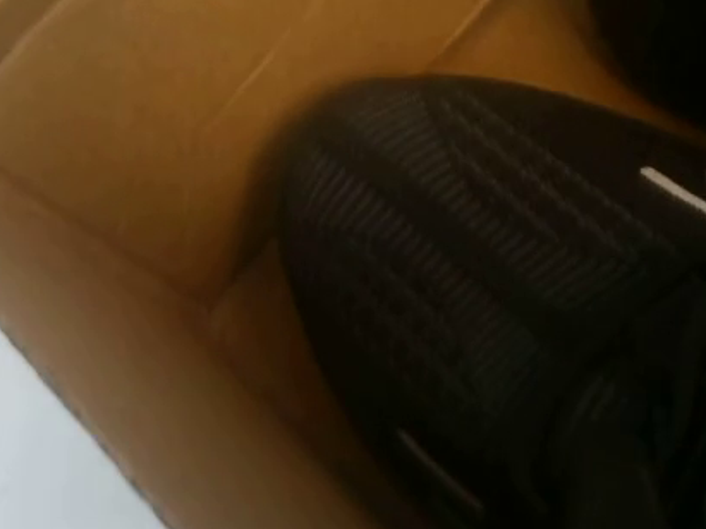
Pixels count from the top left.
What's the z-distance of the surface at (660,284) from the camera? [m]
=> Roughly 0.184 metres
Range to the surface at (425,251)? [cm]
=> Roughly 20.9 centimetres
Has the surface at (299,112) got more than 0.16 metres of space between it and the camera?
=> Yes
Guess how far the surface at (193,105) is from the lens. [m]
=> Roughly 0.221 metres
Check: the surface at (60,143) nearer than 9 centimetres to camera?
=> No
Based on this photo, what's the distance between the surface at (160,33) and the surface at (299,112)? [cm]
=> Roughly 5.1 centimetres
